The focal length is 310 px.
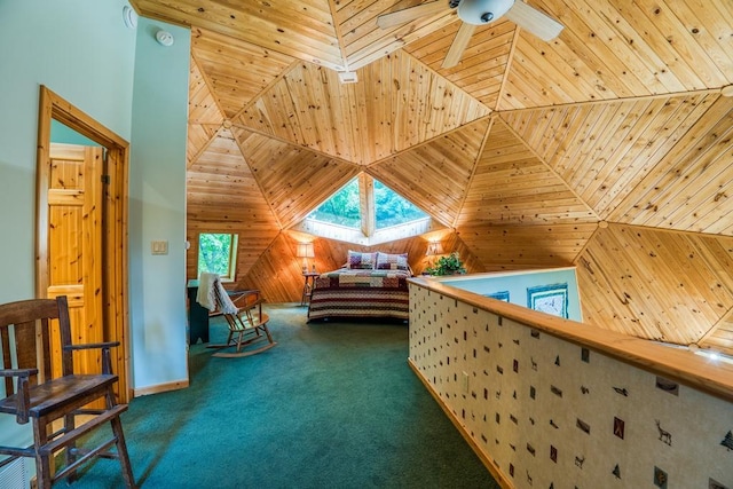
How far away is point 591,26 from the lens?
2.27 meters

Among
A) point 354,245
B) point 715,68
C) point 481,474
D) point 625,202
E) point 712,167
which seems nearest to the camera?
point 481,474

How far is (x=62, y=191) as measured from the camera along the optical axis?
2.31 meters

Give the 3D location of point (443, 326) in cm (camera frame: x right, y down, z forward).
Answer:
(58, 62, 236)

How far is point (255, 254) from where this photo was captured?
644 centimetres

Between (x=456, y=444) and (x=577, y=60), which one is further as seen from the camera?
(x=577, y=60)

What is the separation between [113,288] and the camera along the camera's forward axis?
94.3 inches

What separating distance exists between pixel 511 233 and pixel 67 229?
5.36 m

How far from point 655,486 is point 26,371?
208cm

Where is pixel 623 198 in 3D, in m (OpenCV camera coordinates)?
(2.90, -0.52, 3.54)

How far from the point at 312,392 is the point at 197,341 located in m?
2.23

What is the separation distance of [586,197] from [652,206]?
0.61 metres

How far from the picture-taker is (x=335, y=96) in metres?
3.73

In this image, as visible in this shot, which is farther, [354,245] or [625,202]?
[354,245]

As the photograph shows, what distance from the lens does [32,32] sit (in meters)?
1.58

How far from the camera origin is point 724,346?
4.05 meters

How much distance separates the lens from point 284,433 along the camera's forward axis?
2055 millimetres

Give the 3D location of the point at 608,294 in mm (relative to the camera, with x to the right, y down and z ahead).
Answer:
(3614, 752, 4684)

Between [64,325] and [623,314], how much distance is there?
6264 millimetres

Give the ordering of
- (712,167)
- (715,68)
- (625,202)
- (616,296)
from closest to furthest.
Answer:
1. (715,68)
2. (712,167)
3. (625,202)
4. (616,296)

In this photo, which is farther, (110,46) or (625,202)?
(625,202)

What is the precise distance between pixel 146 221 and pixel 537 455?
3020 mm

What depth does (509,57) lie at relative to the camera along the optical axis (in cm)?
282
